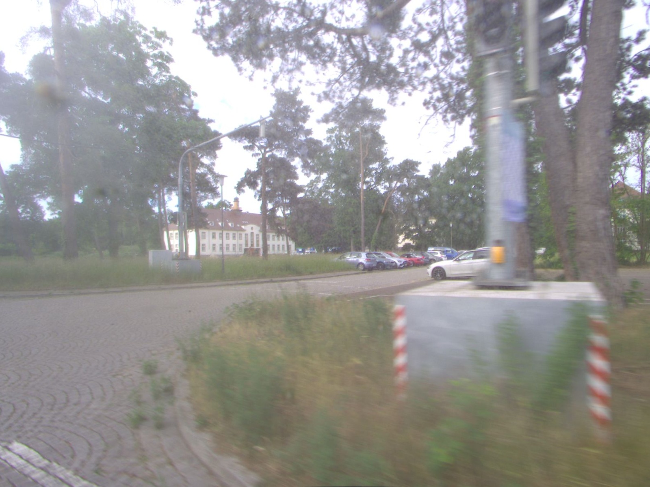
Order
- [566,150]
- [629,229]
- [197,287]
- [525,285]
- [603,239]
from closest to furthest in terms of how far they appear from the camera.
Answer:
[525,285], [603,239], [566,150], [197,287], [629,229]

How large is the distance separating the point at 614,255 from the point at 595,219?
0.61m

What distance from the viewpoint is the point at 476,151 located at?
6.59m

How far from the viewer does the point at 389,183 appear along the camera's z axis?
79113 millimetres

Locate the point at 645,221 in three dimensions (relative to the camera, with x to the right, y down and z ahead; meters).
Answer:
(19.02, -1.26, 22.64)

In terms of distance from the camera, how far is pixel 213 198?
7221 centimetres

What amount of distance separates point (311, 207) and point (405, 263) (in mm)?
9716

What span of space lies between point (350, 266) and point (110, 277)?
52.3ft

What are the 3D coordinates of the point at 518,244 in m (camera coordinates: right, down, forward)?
(1.62, 0.00, 3.24)

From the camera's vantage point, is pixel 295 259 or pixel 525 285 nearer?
pixel 525 285

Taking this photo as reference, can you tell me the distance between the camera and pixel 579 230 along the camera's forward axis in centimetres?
613

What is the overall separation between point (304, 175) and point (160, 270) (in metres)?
19.9

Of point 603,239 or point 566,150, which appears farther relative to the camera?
point 566,150

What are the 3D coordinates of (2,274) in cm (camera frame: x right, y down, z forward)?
(-1413, 133, 1839)

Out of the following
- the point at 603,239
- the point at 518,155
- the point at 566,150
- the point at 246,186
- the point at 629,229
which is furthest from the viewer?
the point at 246,186

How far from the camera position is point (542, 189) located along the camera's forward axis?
589 cm

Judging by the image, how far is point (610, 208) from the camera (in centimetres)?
620

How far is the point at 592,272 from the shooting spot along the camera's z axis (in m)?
6.03

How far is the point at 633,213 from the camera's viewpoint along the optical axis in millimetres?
21049

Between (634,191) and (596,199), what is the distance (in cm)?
2606

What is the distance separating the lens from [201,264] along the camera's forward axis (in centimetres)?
2129

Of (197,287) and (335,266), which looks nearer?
(197,287)

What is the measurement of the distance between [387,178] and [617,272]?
7408cm
